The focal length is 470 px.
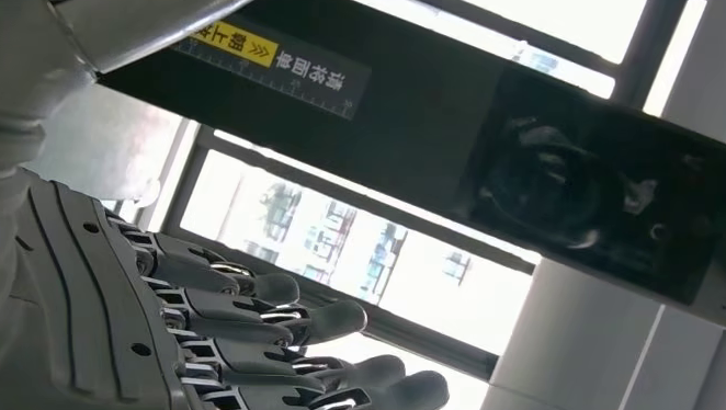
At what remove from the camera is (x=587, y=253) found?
44.5cm

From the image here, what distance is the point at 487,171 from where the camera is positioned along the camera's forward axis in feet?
1.41

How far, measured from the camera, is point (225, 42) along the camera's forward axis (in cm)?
40.3

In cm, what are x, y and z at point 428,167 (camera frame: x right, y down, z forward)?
(5.8, -3.4, 42.6)

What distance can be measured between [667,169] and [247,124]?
0.38 m

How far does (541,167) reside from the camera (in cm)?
43.3

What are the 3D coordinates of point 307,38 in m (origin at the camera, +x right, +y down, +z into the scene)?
(-0.048, -0.143, 0.407)

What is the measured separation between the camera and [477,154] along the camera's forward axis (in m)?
0.43

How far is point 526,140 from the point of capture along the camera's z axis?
42.9 cm

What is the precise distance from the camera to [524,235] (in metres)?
0.44

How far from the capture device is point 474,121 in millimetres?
424

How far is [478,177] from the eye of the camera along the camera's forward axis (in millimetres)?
430

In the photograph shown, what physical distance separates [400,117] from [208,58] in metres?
0.17

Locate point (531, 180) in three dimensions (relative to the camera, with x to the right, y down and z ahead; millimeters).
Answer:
(152, -22, 434)

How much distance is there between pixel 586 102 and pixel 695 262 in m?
0.18

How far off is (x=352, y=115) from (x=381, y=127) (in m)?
0.03

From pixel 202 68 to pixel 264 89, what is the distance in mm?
57

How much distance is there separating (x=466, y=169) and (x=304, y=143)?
0.15 metres
